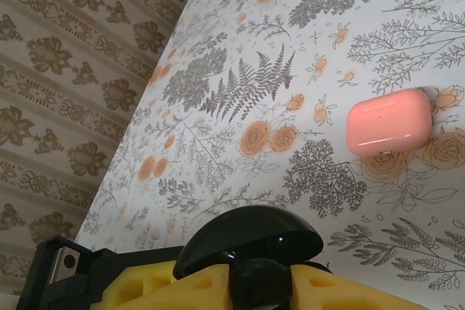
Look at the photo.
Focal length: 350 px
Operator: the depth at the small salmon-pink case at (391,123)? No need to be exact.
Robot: 23 centimetres.
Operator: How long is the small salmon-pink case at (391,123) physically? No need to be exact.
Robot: 6 centimetres.
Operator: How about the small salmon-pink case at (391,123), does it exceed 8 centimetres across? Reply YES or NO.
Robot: NO.
